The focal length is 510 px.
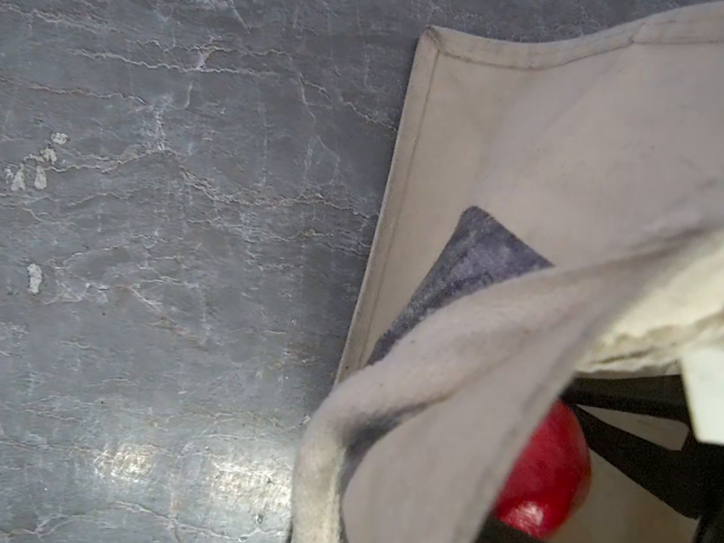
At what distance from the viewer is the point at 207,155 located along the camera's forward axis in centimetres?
28.5

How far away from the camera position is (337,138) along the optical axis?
0.977 ft

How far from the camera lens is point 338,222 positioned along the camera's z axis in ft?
0.988

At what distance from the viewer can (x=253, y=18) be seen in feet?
0.937

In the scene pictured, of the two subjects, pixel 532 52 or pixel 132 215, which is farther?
pixel 532 52

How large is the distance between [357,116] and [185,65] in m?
0.093

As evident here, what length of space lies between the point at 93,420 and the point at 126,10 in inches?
7.94

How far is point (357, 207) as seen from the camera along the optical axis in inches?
11.92

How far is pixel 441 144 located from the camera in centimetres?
30.8

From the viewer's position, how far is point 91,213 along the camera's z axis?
0.277 m

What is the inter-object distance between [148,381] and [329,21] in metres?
0.211

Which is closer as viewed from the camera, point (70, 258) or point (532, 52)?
point (70, 258)

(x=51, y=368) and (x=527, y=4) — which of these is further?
(x=527, y=4)

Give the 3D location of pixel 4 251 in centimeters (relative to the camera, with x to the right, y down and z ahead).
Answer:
(-18.2, -0.8, 27.0)

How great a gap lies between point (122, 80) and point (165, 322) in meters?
0.119

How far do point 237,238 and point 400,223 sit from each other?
0.308ft

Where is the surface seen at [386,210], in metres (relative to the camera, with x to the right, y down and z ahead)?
(0.015, -0.032, 0.305)

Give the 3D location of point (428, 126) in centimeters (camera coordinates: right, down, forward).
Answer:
(3.9, -7.7, 30.6)

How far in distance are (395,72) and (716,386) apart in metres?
0.247

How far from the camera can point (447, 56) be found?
0.305 m

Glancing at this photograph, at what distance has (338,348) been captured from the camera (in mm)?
306
